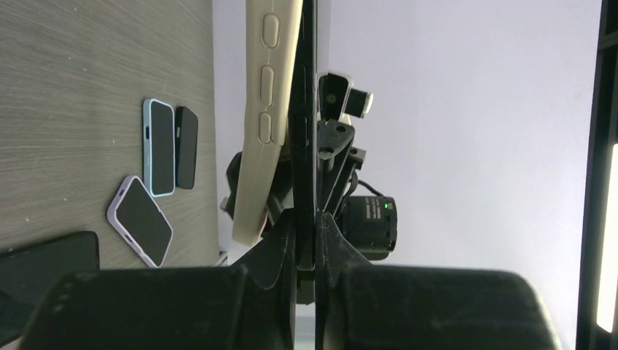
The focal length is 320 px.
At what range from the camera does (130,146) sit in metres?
0.445

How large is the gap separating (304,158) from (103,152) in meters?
0.373

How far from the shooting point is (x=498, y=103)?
770 millimetres

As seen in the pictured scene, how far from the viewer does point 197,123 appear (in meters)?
0.644

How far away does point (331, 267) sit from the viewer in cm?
7.6

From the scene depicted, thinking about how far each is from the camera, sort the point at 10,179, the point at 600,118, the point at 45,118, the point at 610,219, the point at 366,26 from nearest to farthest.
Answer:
the point at 10,179 < the point at 45,118 < the point at 366,26 < the point at 610,219 < the point at 600,118

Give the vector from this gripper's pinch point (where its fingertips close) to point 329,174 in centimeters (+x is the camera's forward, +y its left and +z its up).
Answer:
(7.7, -1.7, 1.9)

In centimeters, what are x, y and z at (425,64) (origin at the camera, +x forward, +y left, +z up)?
(76.9, -28.5, 27.3)

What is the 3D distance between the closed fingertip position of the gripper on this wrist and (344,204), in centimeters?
15.5

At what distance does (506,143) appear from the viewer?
0.778 metres

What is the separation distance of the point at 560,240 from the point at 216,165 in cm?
89.8

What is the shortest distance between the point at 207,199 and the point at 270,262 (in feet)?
2.253

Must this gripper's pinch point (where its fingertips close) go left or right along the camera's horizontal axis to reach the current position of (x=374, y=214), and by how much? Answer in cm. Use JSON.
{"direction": "right", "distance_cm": 6.5}

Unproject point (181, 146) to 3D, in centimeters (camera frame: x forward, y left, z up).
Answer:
(56.9, 23.2, 5.4)

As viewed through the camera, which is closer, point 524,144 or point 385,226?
point 385,226

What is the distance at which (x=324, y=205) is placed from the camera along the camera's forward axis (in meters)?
0.219

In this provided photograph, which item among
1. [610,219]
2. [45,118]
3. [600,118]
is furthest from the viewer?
[600,118]

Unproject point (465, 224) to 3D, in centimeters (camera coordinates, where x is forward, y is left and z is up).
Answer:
(80.3, -40.1, -12.4)

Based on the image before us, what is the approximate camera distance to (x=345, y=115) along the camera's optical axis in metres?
0.281

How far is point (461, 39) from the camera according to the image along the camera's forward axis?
0.759 meters

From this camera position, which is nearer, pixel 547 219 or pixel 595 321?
pixel 547 219

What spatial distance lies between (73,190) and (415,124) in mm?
700

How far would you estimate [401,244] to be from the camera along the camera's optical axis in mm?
816

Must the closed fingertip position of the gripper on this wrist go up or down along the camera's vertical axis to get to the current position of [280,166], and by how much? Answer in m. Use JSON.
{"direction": "up", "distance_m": 0.022}

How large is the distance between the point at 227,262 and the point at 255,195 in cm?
78.2

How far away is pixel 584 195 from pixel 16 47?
3.580 ft

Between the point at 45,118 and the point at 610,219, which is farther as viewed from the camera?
the point at 610,219
